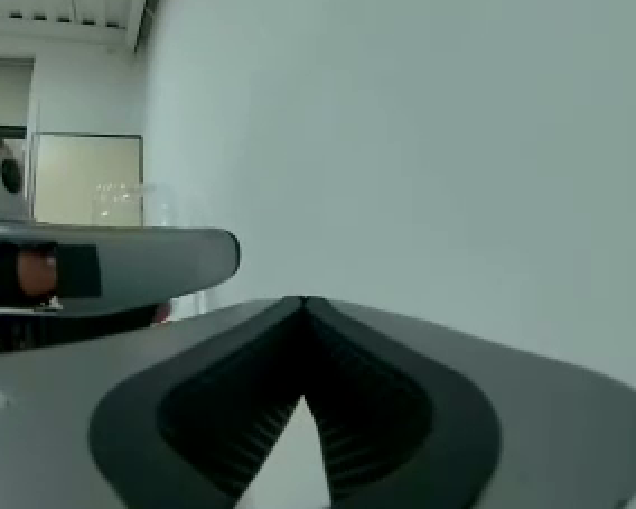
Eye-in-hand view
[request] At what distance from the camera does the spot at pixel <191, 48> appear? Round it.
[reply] 39 in
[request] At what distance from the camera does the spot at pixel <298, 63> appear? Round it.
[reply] 17 in
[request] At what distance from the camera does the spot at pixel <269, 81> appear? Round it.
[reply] 21 in
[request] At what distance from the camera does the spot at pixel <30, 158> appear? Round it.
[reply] 95 in
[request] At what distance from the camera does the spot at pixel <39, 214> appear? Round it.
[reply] 97 in
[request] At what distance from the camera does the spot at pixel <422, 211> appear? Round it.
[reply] 12 in
